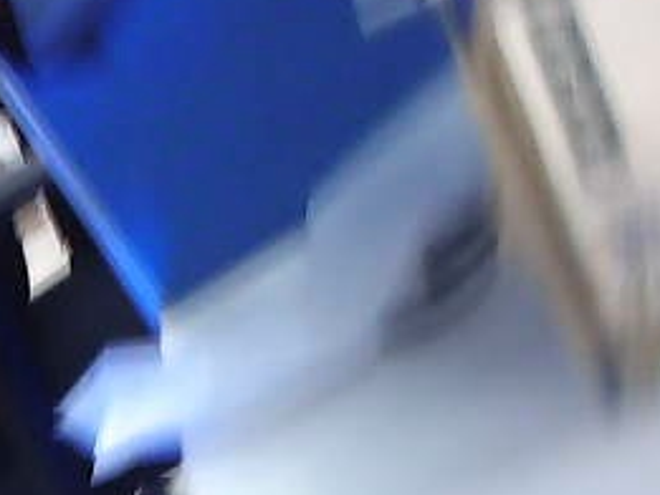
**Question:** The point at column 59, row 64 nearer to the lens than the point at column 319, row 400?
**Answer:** Yep

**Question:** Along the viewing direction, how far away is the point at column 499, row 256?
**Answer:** About 0.532 m

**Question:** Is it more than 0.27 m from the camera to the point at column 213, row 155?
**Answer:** Yep

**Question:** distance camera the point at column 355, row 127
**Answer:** About 0.596 m

